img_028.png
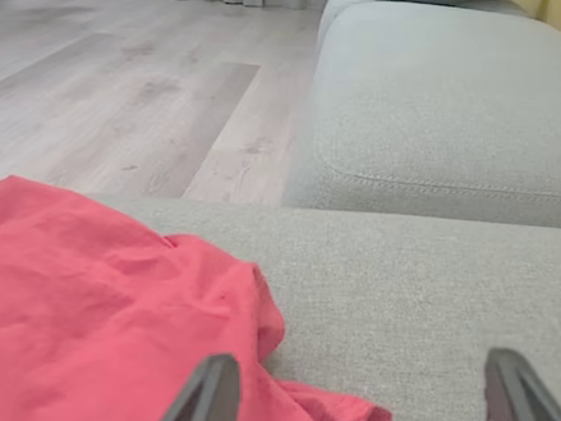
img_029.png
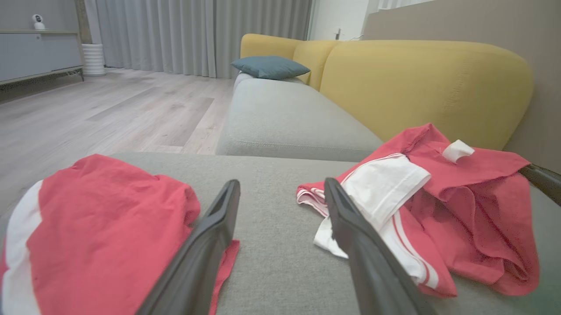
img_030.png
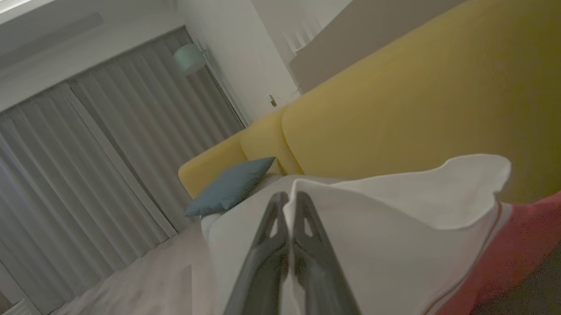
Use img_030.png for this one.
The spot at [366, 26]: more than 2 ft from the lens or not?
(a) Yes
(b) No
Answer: a
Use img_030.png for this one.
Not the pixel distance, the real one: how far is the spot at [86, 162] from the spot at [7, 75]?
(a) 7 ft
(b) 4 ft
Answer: b
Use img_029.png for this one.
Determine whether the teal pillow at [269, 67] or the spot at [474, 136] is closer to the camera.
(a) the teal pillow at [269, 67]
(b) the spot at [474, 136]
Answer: b
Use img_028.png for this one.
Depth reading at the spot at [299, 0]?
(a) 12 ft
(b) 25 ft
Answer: a
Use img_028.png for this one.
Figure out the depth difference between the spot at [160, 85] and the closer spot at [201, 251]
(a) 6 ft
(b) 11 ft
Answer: a
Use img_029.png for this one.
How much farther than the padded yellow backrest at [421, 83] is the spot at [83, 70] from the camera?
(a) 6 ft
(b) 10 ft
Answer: a
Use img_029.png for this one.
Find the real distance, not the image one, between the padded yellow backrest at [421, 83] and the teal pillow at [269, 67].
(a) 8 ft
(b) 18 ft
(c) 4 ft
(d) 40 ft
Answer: c
